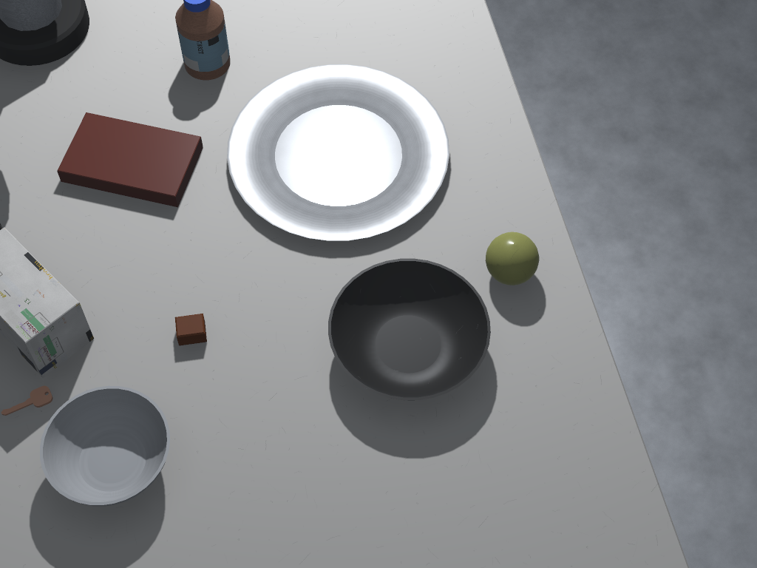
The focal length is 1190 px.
1. quick q: the bowl located at x=409, y=329 under 8 feet from the cam? Answer yes or no.
yes
2. quick q: pixel x=459, y=329 under 8.2 feet from the cam? Answer yes or no.
yes
3. quick q: the ball located at x=512, y=258 under 2 feet from the cam? Answer yes or no.
no
